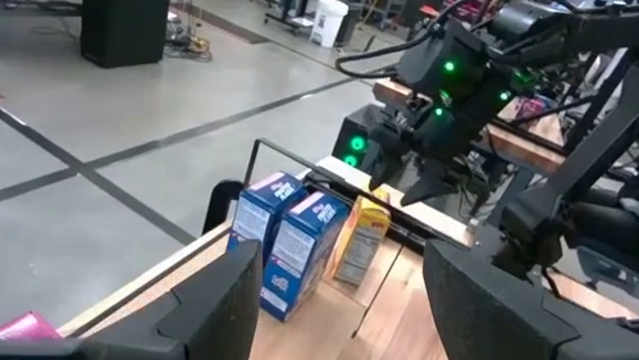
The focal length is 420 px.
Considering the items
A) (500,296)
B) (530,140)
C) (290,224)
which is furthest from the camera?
(530,140)

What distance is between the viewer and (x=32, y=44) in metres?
3.047

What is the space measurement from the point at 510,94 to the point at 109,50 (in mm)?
3239

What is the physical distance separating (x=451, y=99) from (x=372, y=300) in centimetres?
29.1

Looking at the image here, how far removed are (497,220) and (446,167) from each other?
0.379 meters

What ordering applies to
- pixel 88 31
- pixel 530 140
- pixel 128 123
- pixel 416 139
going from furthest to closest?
pixel 88 31 > pixel 128 123 > pixel 530 140 > pixel 416 139

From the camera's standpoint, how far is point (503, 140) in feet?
5.166

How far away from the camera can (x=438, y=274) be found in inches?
3.84

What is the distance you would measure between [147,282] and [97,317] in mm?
66

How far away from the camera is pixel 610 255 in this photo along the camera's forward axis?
1720 millimetres

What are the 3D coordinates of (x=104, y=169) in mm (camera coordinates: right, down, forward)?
(-1073, -51, 2036)

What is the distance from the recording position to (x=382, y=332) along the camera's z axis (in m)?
0.532

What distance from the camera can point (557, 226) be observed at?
59.7 cm

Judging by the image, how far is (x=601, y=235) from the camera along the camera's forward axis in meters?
1.738

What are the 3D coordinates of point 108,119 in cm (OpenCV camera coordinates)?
(-126.5, -36.0, 244.9)

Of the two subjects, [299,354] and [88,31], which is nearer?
[299,354]

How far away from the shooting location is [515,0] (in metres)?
0.448

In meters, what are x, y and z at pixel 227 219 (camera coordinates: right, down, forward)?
(-0.143, 0.062, 0.638)

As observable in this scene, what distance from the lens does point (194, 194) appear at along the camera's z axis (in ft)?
6.862

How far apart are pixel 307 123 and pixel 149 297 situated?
2.996 m

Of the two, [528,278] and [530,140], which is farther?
[530,140]

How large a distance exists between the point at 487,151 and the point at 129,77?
262.1cm
